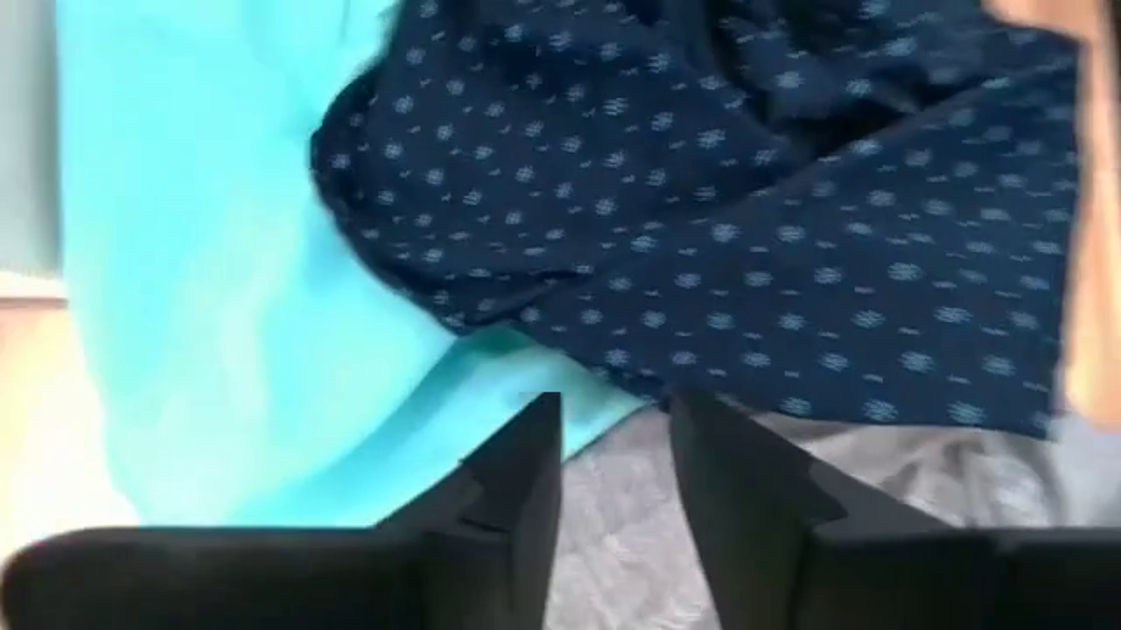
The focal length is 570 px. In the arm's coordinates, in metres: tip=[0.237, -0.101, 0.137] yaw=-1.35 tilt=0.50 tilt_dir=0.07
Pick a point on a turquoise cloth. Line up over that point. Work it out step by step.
Turquoise cloth: pixel (298, 399)
Where the gripper would land: (583, 414)
Error right in the picture ≈ -0.087 m
Error up in the picture ≈ 0.004 m
Picture right, in the arm's axes = (cos(yaw), sin(yaw)) = (cos(-1.35), sin(-1.35)) = (0.219, -0.976)
Picture up, in the arm's axes = (-sin(yaw), cos(yaw)) = (0.976, 0.219)
Move = error right × picture right + error up × picture up = -0.087 × (0.219, -0.976) + 0.004 × (0.976, 0.219) = (-0.015, 0.086) m
New position = tip + move = (0.237, -0.101) + (-0.015, 0.086) = (0.222, -0.015) m
Distance to move = √((-0.015)² + 0.086²) = 0.087 m
Lined up already (within 0.02 m)? 0.087 ≥ 0.02, so no
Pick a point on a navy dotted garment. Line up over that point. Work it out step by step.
Navy dotted garment: pixel (738, 191)
Where the gripper would land: (583, 414)
Error right in the picture ≈ 0.040 m
Error up in the picture ≈ 0.061 m
Picture right, in the arm's axes = (cos(yaw), sin(yaw)) = (cos(-1.35), sin(-1.35)) = (0.219, -0.976)
Picture up, in the arm's axes = (-sin(yaw), cos(yaw)) = (0.976, 0.219)
Move = error right × picture right + error up × picture up = 0.040 × (0.219, -0.976) + 0.061 × (0.976, 0.219) = (0.068, -0.026) m
New position = tip + move = (0.237, -0.101) + (0.068, -0.026) = (0.305, -0.127) m
Distance to move = √(0.068² + (-0.026)²) = 0.073 m
Lined up already (within 0.02 m)? 0.073 ≥ 0.02, so no
